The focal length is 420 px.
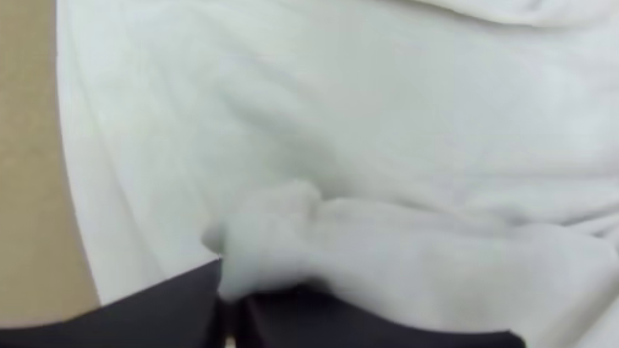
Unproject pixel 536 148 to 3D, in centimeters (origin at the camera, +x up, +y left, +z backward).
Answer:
(1.3, -13.2, -21.9)

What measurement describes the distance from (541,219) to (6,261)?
26.1 centimetres

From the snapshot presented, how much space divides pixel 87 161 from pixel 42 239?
4.0cm

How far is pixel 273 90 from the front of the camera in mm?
191

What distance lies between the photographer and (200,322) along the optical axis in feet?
0.199

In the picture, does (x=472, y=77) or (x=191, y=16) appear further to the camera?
(x=472, y=77)

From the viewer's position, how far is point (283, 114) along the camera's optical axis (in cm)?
18.8

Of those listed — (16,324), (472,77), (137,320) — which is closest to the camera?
(137,320)

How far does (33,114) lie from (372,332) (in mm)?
176

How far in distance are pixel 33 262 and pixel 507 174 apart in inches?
9.05

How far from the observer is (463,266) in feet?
0.606

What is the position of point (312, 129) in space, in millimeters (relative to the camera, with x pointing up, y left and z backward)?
(20, -2, -190)

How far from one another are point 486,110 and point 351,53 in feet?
0.267

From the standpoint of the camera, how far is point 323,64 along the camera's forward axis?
0.201 meters

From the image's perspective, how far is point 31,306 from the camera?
0.458 feet

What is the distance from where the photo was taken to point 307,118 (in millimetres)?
191

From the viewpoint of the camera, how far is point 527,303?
0.189 metres

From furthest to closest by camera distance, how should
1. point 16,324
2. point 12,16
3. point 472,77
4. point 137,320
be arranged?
1. point 472,77
2. point 12,16
3. point 16,324
4. point 137,320

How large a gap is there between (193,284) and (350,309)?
0.107ft

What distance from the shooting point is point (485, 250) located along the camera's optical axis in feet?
0.623

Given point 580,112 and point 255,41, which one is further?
point 580,112

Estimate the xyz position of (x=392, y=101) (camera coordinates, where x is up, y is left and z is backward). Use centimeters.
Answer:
(3.5, -4.1, -20.4)

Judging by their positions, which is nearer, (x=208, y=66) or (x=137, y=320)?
(x=137, y=320)
